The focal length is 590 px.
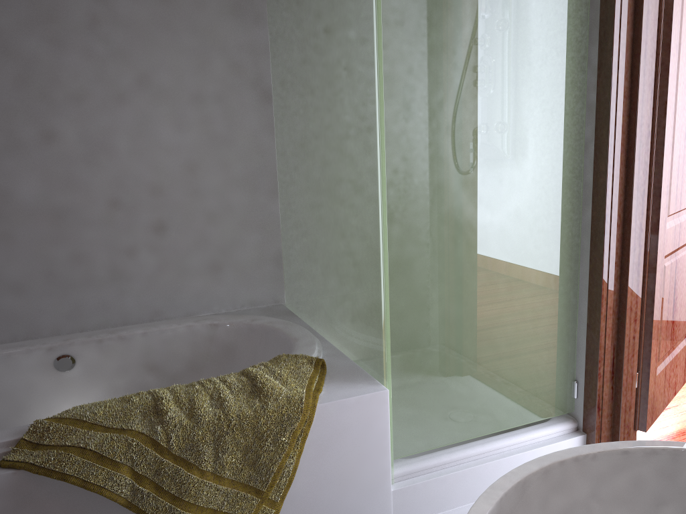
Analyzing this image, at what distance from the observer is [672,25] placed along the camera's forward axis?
1780 millimetres

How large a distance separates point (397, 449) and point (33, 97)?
5.83 ft

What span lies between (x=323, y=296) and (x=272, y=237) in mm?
532

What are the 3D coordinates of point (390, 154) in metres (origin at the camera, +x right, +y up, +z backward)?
(0.13, 0.29, -1.66)

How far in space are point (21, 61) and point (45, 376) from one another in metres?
1.13

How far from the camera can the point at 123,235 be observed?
7.73 ft

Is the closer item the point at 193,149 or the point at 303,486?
the point at 303,486

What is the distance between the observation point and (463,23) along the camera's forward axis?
168 centimetres

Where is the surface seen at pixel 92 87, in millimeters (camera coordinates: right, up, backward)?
(-940, 636, -2225)

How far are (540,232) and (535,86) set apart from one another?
454mm

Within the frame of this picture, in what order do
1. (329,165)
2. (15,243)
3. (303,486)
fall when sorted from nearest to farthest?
(303,486)
(329,165)
(15,243)

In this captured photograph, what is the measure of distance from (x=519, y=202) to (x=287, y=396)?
92 centimetres

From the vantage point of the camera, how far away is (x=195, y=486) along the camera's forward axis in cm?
148

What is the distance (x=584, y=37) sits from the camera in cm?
185

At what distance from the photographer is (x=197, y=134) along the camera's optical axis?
2.40 m

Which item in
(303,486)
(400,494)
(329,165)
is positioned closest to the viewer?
(303,486)

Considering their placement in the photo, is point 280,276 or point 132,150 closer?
point 132,150

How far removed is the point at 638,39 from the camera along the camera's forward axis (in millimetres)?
1778

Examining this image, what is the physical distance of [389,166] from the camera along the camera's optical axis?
1.66 meters

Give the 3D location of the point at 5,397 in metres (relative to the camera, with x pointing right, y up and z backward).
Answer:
(-1.19, -0.50, -2.10)

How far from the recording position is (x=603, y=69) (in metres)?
1.81

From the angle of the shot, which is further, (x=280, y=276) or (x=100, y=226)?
(x=280, y=276)

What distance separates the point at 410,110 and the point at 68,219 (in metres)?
1.40
